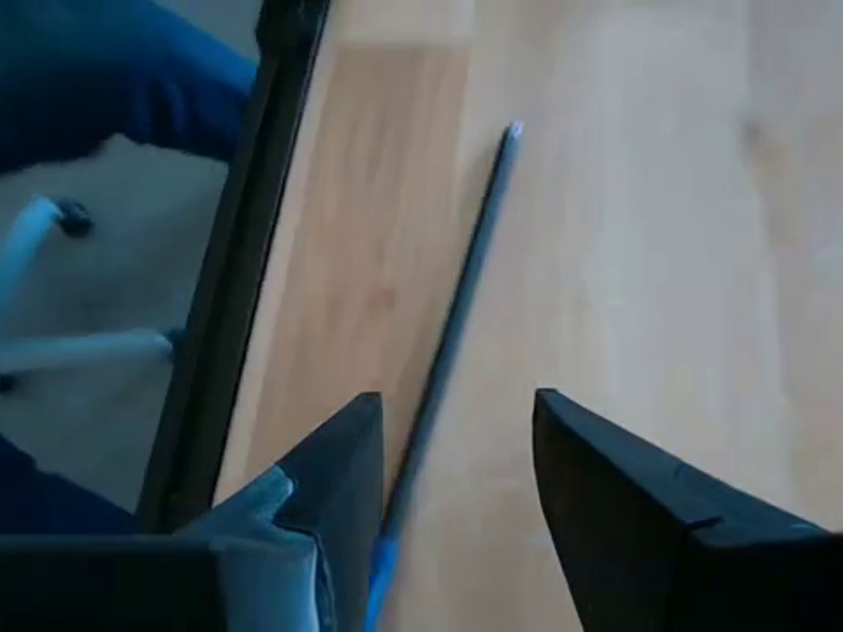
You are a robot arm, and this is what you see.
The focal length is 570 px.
If a pointer landed on the black frame rail located at (230, 264) when it was meant for the thin shaft located at (453, 325), which direction would correct it, right or left?

right

If the thin shaft located at (453, 325) were turned to face toward the black frame rail located at (230, 264), which way would it face in the image, left or right?

left

